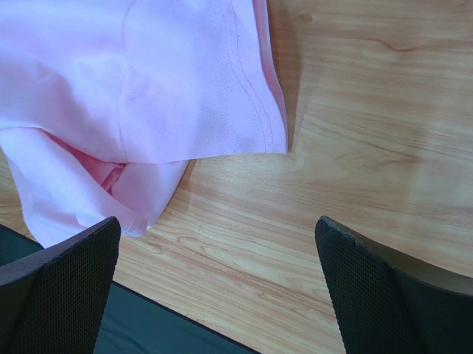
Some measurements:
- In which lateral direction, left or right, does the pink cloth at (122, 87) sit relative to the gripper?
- It's left for the pink cloth at (122, 87).
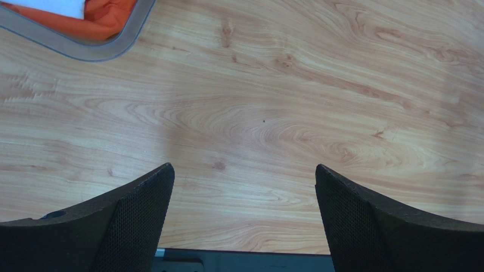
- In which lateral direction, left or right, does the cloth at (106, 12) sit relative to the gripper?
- It's left for the cloth at (106, 12).
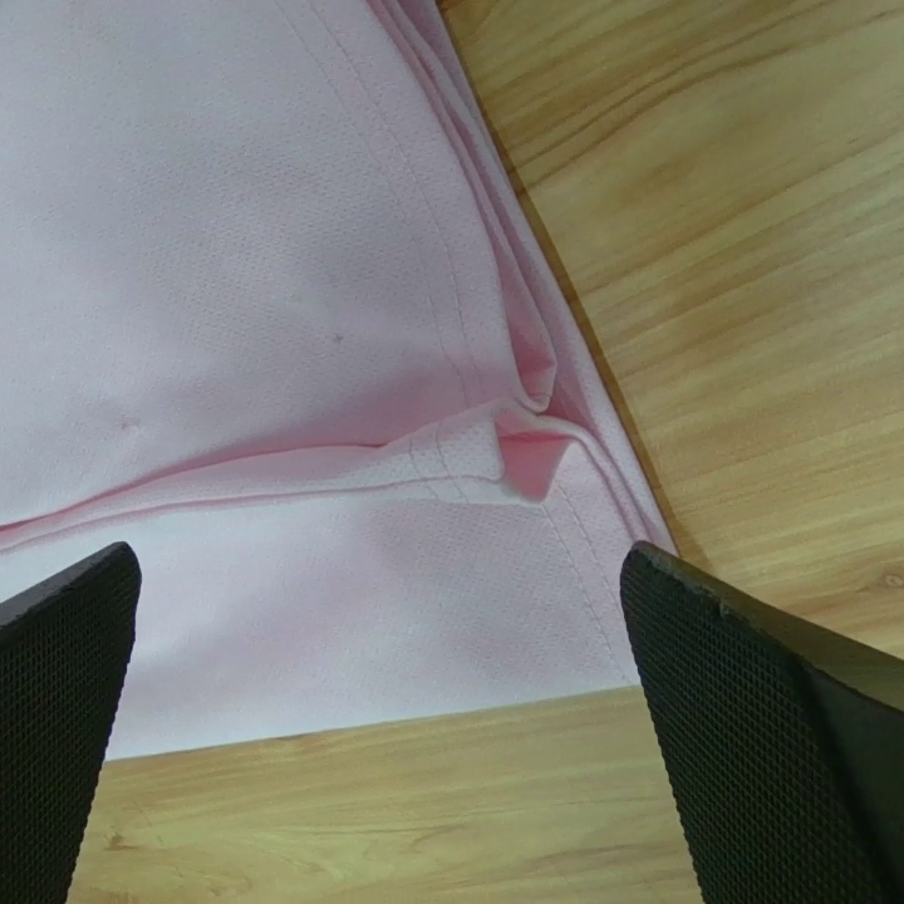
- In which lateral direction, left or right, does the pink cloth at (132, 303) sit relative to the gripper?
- It's left for the pink cloth at (132, 303).
